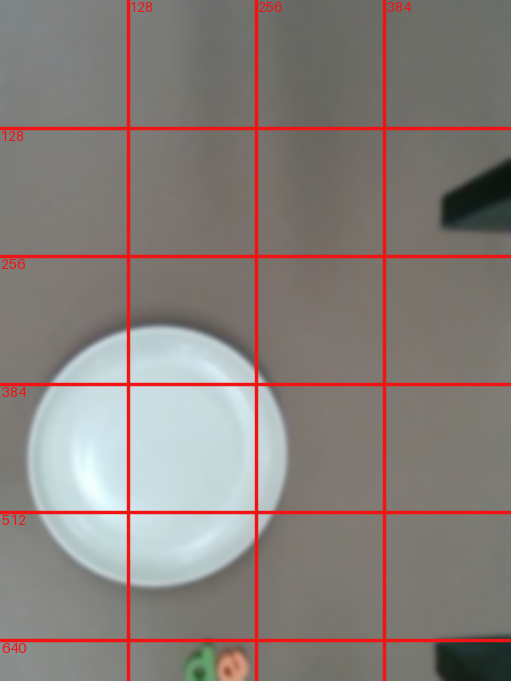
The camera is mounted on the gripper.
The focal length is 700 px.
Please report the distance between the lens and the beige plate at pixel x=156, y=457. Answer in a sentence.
The distance from the camera to the beige plate at pixel x=156, y=457 is 54 centimetres.
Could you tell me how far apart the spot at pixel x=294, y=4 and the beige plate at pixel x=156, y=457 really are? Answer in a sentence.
Measured in 3D, the distance from the spot at pixel x=294, y=4 to the beige plate at pixel x=156, y=457 is 39 centimetres.
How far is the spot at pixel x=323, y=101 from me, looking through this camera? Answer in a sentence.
The spot at pixel x=323, y=101 has a depth from the camera of 59 centimetres.
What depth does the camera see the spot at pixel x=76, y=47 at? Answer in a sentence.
The range from the camera to the spot at pixel x=76, y=47 is 54 centimetres.
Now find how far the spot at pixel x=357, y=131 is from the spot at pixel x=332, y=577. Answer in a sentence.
A straight line from the spot at pixel x=332, y=577 to the spot at pixel x=357, y=131 would be 38 centimetres long.
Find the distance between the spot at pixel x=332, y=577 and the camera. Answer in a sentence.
The scene depth at the spot at pixel x=332, y=577 is 59 centimetres.
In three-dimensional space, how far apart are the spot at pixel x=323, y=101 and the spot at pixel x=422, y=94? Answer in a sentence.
As the crow flies, the spot at pixel x=323, y=101 to the spot at pixel x=422, y=94 is 9 centimetres.
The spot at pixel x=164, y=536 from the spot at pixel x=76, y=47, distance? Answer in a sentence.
The real-world distance between the spot at pixel x=164, y=536 and the spot at pixel x=76, y=47 is approximately 39 centimetres.
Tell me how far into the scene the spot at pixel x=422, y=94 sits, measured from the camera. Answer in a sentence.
By my estimate, the spot at pixel x=422, y=94 is 62 centimetres from the camera.
